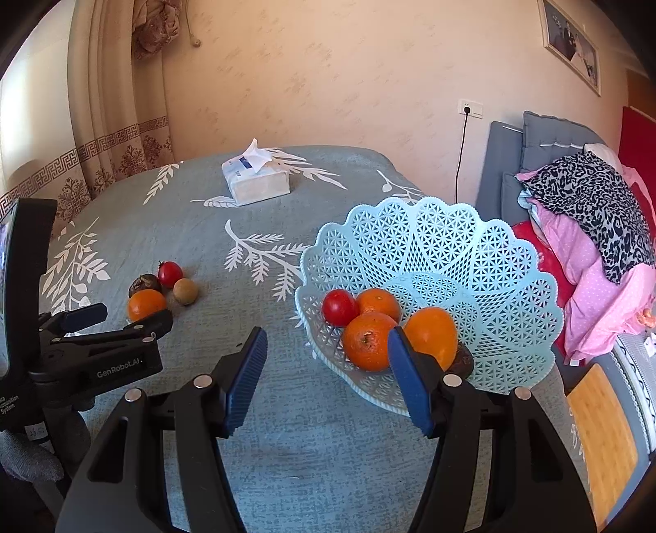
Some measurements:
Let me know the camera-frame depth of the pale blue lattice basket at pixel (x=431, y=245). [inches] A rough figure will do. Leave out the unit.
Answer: 10
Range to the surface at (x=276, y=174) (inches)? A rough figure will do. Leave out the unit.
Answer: 15
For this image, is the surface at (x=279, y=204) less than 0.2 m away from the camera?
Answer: No
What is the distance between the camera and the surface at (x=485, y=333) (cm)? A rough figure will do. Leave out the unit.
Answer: 18
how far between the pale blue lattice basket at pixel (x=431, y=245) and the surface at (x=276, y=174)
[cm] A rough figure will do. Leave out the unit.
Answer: 25
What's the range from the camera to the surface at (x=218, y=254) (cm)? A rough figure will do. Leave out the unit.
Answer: 28
